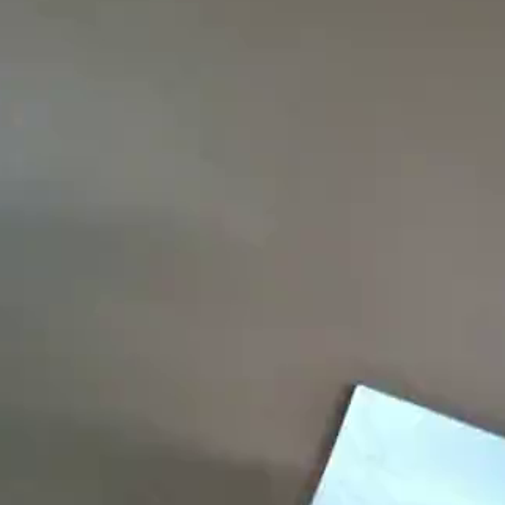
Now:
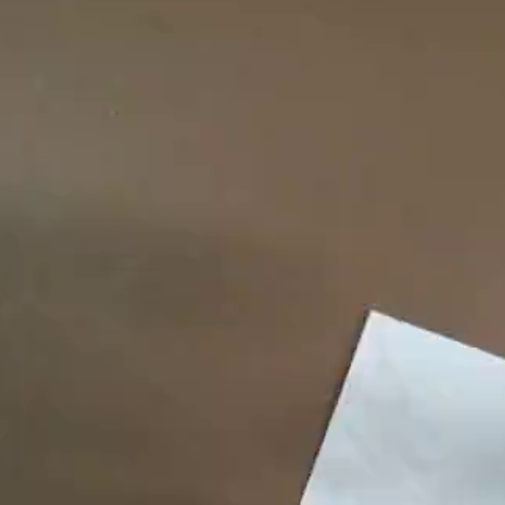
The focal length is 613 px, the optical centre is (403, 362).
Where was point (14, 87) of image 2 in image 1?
[88, 178]
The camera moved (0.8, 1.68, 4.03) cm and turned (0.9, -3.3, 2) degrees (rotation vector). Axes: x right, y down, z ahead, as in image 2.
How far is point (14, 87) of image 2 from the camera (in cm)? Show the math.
In image 1: (88, 178)
Lens distortion: too large to triangulate
Depth ≈ 14.1 cm
